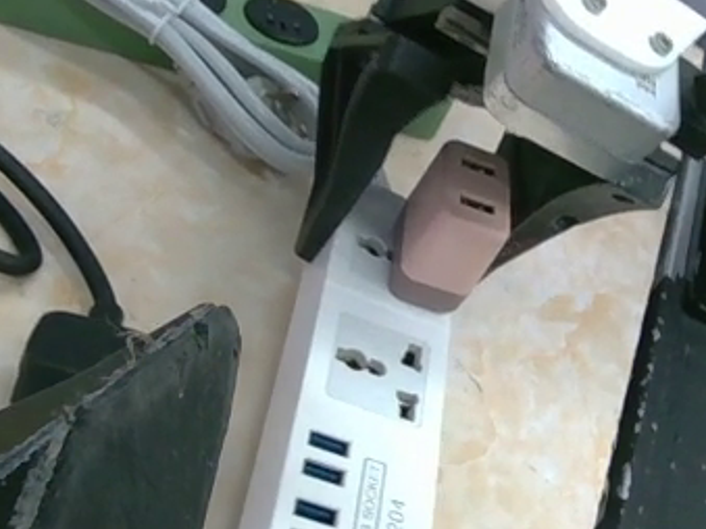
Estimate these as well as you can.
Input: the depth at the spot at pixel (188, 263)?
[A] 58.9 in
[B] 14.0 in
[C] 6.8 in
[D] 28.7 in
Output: [B]
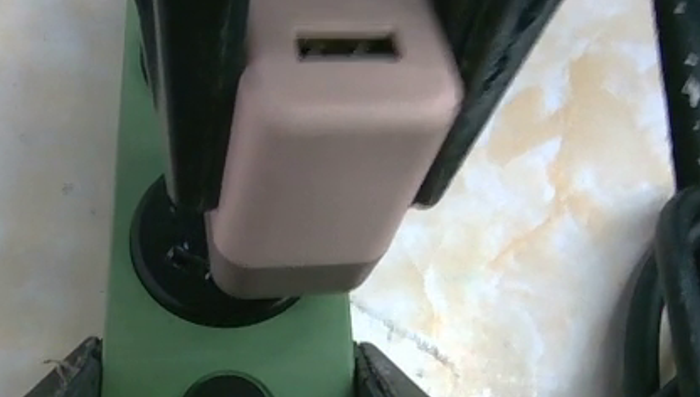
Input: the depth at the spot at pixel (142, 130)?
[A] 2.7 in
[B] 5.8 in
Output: [B]
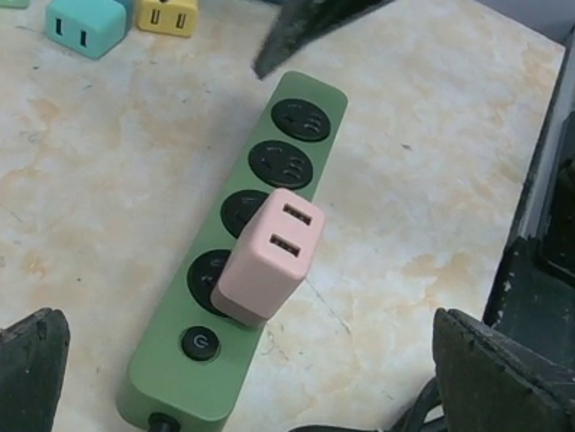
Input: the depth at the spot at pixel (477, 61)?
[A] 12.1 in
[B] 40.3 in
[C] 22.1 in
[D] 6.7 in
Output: [C]
